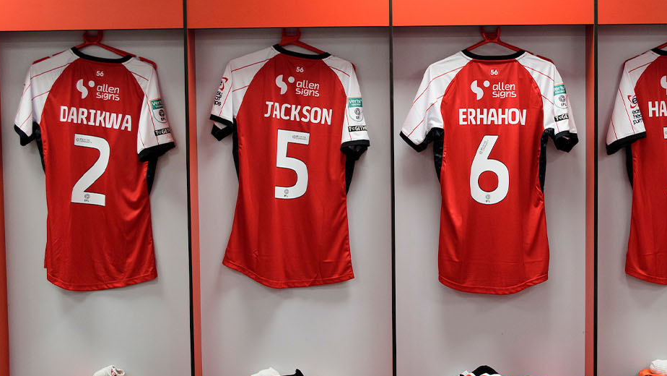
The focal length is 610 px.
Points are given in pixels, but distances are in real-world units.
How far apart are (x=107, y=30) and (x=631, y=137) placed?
2.39m

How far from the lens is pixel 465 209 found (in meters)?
2.66

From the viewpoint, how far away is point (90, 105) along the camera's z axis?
9.33ft

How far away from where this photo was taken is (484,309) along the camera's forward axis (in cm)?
282

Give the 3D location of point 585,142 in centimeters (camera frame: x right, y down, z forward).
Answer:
(117, -21, 271)

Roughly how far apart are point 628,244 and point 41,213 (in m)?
2.75

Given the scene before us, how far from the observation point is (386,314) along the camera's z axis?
114 inches

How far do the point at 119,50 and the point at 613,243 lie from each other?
246cm

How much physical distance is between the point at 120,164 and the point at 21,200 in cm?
54

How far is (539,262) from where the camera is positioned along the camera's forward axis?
267cm

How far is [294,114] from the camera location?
9.04ft

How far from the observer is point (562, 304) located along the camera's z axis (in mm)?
2790

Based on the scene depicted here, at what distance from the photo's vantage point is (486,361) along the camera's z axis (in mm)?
2836

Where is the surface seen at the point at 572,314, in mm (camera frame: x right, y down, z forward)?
(1133, 599, 2788)

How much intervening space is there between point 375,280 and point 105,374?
1301 mm

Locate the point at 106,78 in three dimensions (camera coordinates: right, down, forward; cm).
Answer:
(-102, -50, 286)

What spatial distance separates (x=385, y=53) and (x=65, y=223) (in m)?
1.65

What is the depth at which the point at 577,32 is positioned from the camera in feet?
8.94
